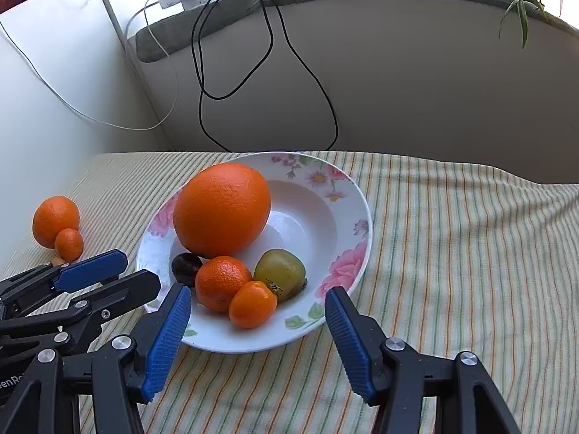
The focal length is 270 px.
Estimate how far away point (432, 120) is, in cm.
34.6
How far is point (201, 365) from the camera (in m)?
0.158
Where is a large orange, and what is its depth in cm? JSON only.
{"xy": [222, 209], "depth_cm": 17.0}
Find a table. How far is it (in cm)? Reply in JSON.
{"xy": [473, 251], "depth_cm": 15.2}
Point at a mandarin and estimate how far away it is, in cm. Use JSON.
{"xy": [222, 283], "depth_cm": 15.6}
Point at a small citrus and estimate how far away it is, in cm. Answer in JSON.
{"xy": [252, 304], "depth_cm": 14.1}
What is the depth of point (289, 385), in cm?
13.7
